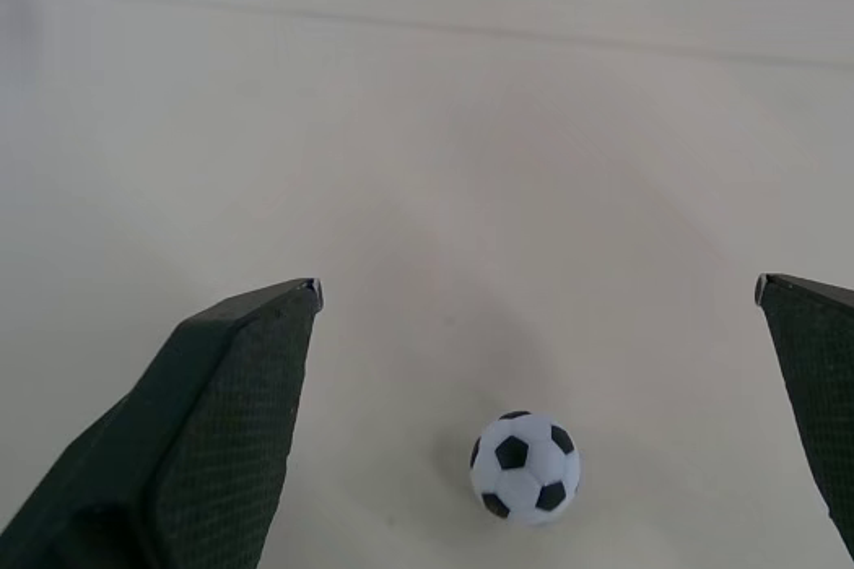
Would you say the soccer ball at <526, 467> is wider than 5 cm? No.
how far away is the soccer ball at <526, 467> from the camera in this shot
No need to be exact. Approx. 13 cm.
